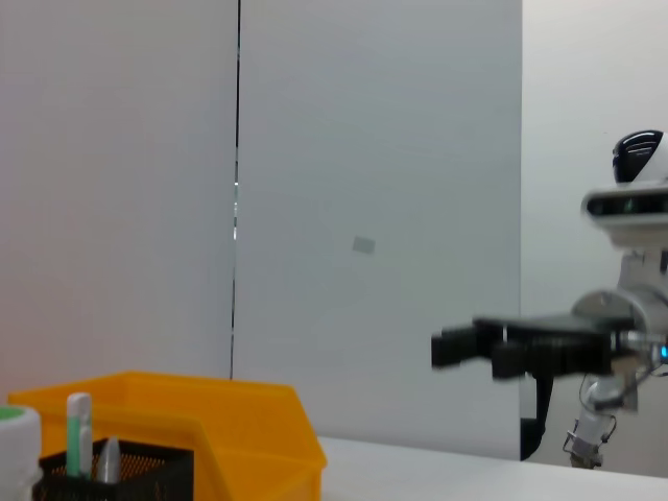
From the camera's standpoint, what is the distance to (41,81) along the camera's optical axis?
60.0 cm

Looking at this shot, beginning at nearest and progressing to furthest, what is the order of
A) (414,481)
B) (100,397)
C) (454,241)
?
1. (100,397)
2. (414,481)
3. (454,241)

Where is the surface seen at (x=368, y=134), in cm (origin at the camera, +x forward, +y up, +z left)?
(85.2, 16.0, -5.6)

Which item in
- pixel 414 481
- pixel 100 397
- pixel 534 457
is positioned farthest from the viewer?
pixel 534 457

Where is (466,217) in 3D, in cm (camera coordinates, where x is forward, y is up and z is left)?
(80.6, 4.5, -17.6)

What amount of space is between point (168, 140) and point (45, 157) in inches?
7.46

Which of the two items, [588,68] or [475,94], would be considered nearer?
[475,94]

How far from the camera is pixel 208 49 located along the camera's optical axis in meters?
0.854

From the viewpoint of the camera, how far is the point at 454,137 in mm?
816

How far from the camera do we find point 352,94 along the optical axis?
2.827ft

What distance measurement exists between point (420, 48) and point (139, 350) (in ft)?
1.696

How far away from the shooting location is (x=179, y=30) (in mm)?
796

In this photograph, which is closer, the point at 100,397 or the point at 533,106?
the point at 100,397

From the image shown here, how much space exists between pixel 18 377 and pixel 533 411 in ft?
5.882

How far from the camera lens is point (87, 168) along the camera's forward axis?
25.70 inches

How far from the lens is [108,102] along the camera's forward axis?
2.233 feet

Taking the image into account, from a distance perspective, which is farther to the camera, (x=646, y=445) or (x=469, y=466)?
(x=646, y=445)

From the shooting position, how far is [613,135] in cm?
235.6

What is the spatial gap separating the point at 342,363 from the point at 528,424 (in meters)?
1.390

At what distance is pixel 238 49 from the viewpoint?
36.27 inches

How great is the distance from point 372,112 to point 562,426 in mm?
1839

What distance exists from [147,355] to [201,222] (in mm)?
191

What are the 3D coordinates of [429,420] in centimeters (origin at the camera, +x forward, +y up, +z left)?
(80.8, -21.2, -13.0)
